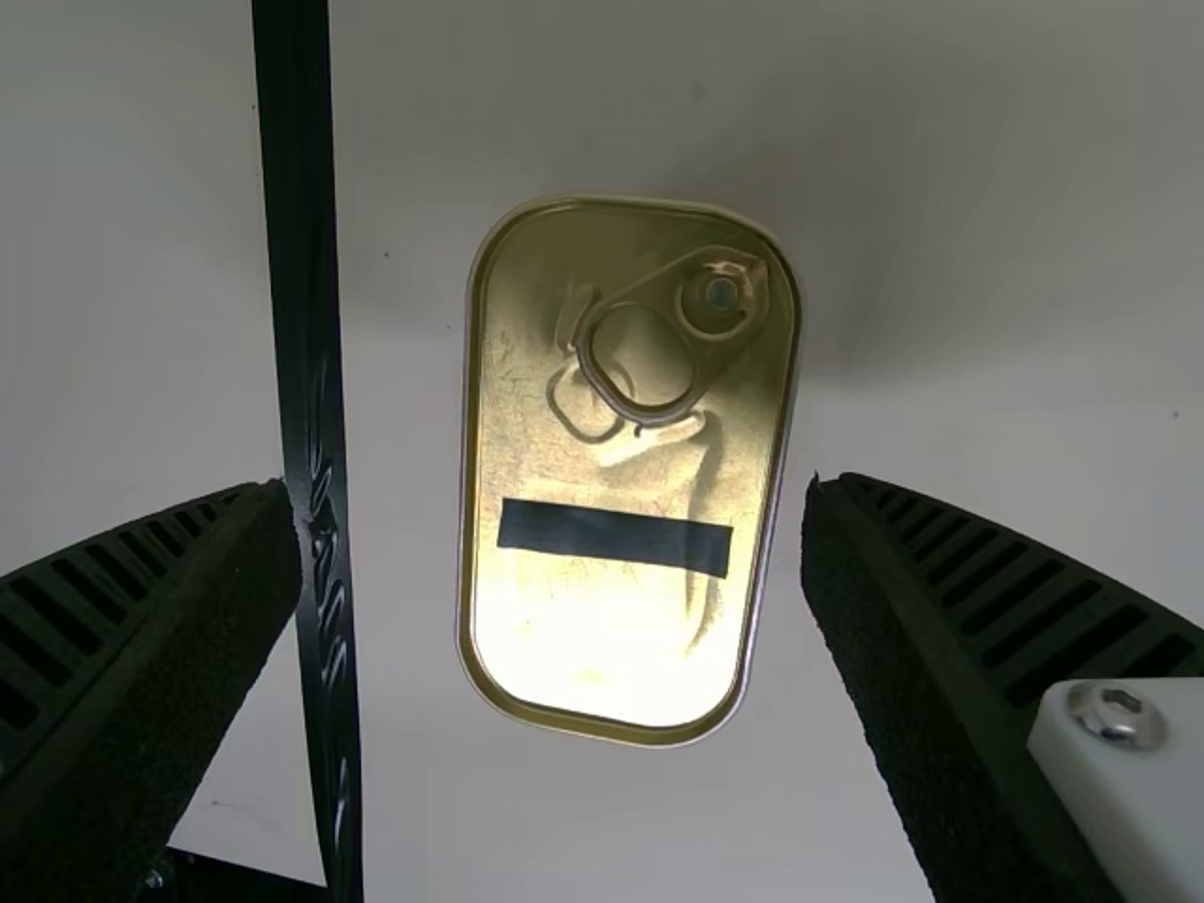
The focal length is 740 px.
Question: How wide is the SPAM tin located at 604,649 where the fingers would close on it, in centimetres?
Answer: 5.7 cm

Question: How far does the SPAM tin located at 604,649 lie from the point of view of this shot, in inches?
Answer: 5.6 in

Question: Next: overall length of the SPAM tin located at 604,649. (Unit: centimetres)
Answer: 10.0 cm

